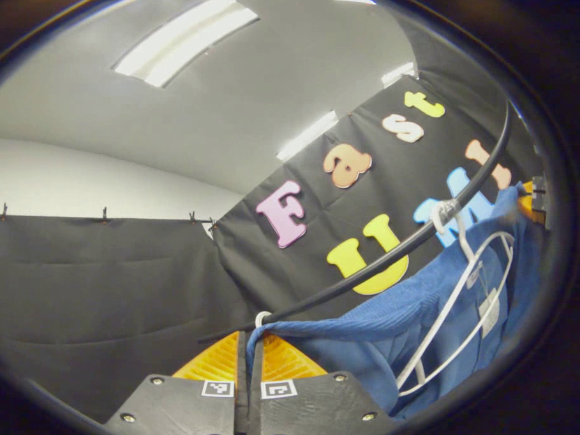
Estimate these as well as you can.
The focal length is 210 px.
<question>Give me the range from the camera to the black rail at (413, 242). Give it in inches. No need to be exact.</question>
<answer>9 in</answer>
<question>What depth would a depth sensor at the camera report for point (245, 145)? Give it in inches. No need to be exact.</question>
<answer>100 in</answer>
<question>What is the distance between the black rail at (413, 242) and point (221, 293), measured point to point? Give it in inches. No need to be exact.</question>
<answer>39 in</answer>
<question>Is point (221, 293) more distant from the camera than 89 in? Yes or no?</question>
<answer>No</answer>
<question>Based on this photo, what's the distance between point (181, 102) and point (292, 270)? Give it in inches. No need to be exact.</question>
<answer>79 in</answer>
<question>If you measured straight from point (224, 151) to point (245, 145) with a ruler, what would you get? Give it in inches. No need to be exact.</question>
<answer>12 in</answer>
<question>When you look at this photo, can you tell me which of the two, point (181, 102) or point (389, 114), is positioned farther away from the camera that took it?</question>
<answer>Point (181, 102)</answer>
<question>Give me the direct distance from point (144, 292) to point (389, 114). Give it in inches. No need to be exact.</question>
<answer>58 in</answer>
